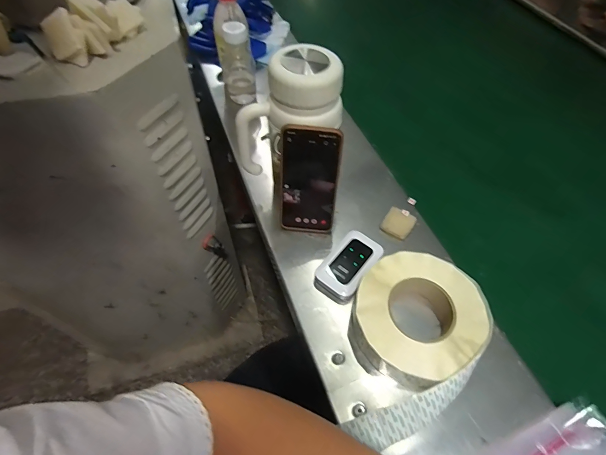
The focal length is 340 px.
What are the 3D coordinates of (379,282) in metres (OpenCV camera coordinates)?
(0.095, 0.068, 0.419)

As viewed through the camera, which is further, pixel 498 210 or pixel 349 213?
pixel 498 210

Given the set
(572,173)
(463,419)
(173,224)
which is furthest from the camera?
(572,173)

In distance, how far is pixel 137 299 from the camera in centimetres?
79.7

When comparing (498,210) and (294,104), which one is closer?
(294,104)

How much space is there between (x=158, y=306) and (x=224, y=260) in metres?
0.189

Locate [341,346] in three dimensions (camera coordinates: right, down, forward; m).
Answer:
(0.049, 0.147, 0.422)

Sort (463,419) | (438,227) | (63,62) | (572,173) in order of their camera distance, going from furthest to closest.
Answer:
(438,227), (572,173), (63,62), (463,419)

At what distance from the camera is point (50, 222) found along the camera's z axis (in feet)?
1.823

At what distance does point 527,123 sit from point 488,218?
24.0 centimetres

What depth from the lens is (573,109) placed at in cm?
75.5

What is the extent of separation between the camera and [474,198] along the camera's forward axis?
0.839 m

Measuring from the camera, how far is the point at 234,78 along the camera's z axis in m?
0.667

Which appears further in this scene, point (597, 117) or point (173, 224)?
point (597, 117)

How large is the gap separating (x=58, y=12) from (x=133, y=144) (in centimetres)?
15.7

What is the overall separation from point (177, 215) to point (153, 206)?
5.7 centimetres

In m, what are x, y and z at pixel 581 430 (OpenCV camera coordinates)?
(0.299, 0.217, 0.348)

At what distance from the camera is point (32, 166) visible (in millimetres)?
467

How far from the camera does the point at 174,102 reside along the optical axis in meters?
0.513

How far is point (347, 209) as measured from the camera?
53.7 cm

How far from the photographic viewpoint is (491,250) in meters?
0.797

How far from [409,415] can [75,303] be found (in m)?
0.697

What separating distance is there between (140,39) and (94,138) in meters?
0.147
